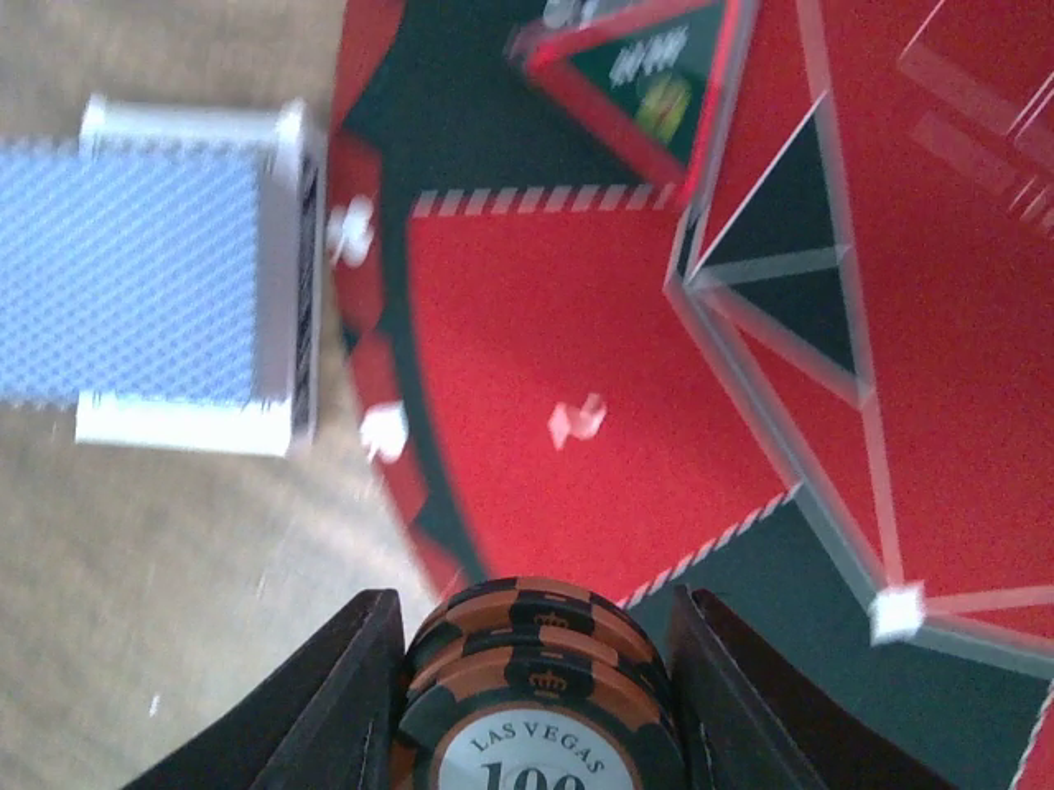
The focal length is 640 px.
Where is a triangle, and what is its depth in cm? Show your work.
Position in the image: (784, 218)
Edge pixels: (756, 184), (836, 242)
Size in pixels = √((836 - 756)² + (242 - 184)²) = 99 px
Real size ≈ 2.7 cm
Distance from the camera = focal length · real size / size in pixels = 640 · 2.7 / 99 = 17.5 cm
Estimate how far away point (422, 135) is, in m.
0.185
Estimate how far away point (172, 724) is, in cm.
20.7
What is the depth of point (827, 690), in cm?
18.3
